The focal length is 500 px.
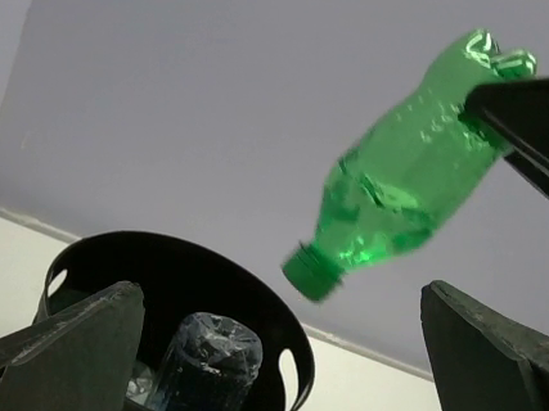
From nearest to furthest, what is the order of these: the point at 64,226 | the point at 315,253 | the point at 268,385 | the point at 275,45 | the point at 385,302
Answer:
1. the point at 315,253
2. the point at 268,385
3. the point at 275,45
4. the point at 64,226
5. the point at 385,302

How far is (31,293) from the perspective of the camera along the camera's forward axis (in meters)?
0.65

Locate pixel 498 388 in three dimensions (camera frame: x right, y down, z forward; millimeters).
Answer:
(43, 35, 91)

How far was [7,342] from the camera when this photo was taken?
0.324ft

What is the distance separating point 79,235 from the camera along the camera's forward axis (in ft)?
2.69

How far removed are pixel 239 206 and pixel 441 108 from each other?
23.17 inches

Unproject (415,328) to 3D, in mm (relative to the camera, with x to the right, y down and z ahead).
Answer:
(265, 230, 917)

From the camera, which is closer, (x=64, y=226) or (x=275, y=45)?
(x=275, y=45)

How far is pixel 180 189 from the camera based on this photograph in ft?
2.59

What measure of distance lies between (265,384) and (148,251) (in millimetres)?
147

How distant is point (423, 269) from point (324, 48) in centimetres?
41.2

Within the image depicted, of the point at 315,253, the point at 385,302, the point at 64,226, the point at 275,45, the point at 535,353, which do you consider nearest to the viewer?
the point at 535,353

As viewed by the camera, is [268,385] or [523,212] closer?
[268,385]

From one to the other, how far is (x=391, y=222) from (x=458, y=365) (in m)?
0.13

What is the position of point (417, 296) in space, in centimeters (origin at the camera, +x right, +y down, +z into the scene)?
(25.8, 16.4, 88.7)

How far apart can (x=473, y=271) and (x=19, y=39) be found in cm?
78.6

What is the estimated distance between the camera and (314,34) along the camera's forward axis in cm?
69.4

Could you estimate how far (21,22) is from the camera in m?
0.67

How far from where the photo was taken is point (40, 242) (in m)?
0.74

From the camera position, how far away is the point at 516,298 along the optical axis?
895 mm

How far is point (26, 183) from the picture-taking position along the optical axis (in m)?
0.78

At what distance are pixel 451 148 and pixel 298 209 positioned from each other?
0.58 meters

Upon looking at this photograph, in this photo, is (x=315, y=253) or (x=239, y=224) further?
(x=239, y=224)
